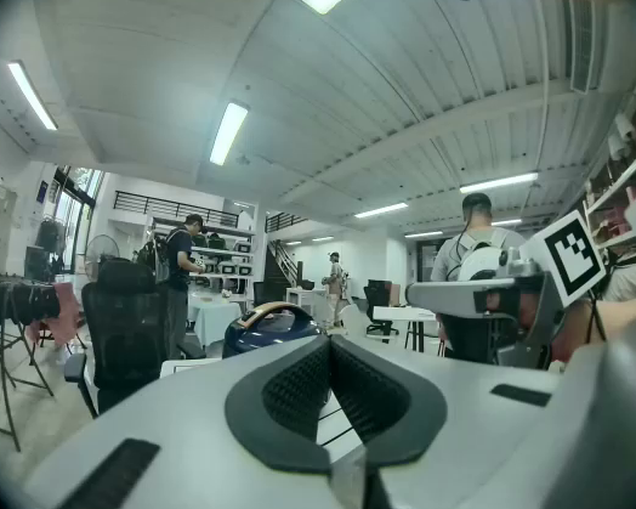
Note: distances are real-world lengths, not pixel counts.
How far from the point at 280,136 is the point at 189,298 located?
252.4cm

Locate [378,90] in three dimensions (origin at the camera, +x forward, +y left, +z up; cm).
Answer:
(133.5, -55.8, 158.2)

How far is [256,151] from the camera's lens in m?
2.42

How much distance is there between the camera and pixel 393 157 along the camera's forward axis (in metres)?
2.37

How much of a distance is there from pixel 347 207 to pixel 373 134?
2.54 meters

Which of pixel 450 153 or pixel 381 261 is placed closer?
pixel 450 153

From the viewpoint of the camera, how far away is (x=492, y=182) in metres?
1.91

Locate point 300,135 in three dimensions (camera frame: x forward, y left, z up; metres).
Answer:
(2.093, 0.242, 1.526)

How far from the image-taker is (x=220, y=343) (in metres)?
2.44

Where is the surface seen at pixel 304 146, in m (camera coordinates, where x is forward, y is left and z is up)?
(2.321, 0.209, 1.505)

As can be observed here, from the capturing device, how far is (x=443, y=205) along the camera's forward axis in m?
3.73

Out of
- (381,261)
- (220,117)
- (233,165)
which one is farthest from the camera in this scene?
(381,261)

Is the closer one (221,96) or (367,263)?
(221,96)

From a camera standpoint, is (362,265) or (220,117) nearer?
(220,117)

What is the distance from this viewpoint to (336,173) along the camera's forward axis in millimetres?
2722

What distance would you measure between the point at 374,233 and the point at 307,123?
394.6cm

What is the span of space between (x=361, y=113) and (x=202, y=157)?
94.53 inches

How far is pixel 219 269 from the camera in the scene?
10.015ft

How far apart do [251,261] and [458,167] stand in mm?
4058

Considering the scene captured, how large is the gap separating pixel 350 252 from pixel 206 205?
6.64 metres

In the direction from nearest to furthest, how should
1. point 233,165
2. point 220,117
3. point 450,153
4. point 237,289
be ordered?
point 220,117 → point 450,153 → point 233,165 → point 237,289

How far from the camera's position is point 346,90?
138.6cm

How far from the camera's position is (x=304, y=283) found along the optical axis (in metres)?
4.07
